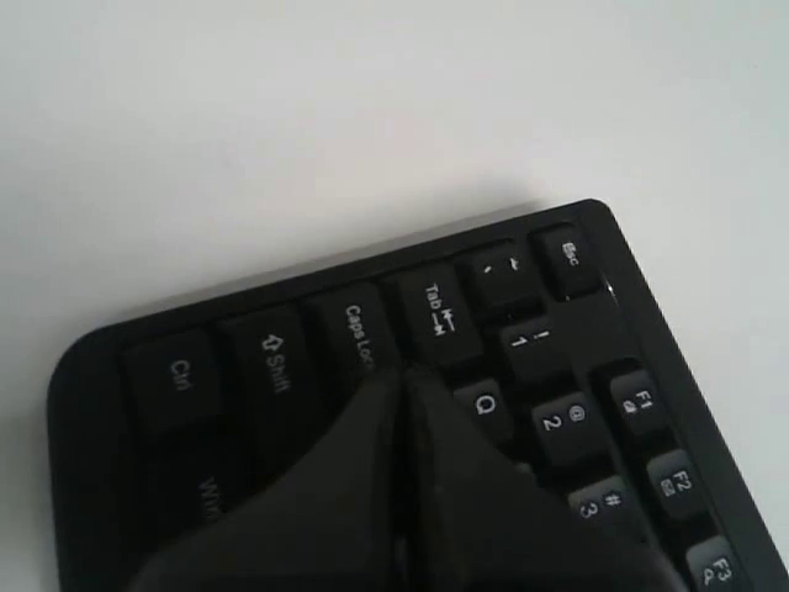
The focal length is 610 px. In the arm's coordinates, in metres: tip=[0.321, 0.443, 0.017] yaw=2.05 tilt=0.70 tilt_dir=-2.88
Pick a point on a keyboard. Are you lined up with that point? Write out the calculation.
Keyboard: pixel (181, 407)
Where the gripper would land if lowered straight down: (377, 447)
Offset right in the image ≈ -0.043 m
Offset up in the image ≈ 0.006 m
Image right, in the arm's axes = (cos(yaw), sin(yaw)) = (cos(2.05), sin(2.05)) = (-0.461, 0.887)
Image up, in the arm's axes = (-sin(yaw), cos(yaw)) = (-0.887, -0.461)
Move = offset right × image right + offset up × image up = -0.043 × (-0.461, 0.887) + 0.006 × (-0.887, -0.461) = (0.015, -0.041) m
New position = tip + move = (0.321, 0.443) + (0.015, -0.041) = (0.336, 0.402) m
Distance to move = √(0.015² + (-0.041)²) = 0.044 m
Lined up (within 0.02 m)? 0.044 ≥ 0.02, so no
